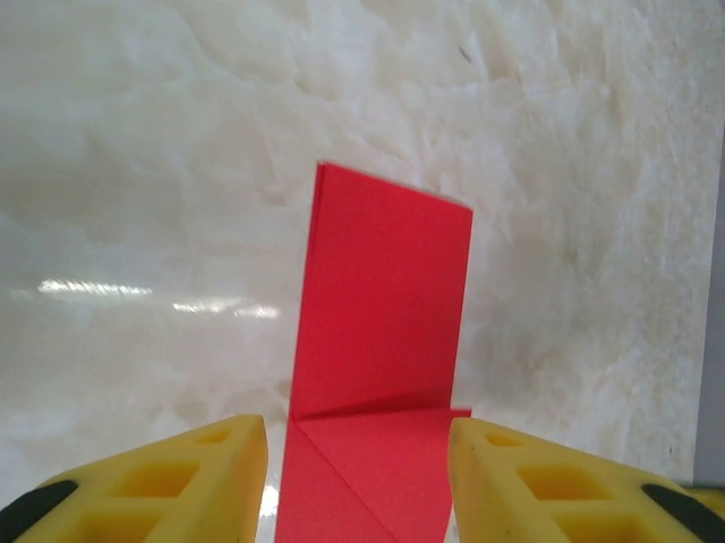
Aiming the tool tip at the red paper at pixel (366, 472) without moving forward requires 0 cm right and 9 cm down.
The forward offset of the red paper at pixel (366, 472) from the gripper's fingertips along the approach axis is 7 cm.
